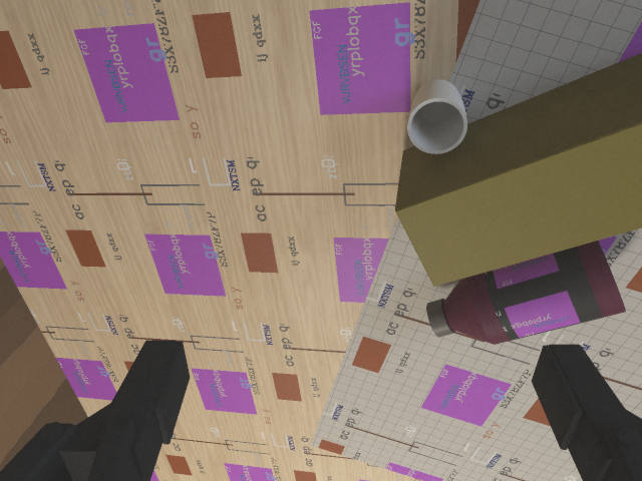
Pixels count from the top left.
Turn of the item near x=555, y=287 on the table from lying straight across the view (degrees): 31 degrees
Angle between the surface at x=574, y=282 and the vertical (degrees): 53 degrees
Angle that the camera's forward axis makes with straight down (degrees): 35 degrees
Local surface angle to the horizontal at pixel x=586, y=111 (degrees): 90 degrees
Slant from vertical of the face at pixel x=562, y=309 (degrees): 84 degrees
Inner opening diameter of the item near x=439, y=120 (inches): 1.3 inches
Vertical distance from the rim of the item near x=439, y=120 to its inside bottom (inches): 1.8 inches
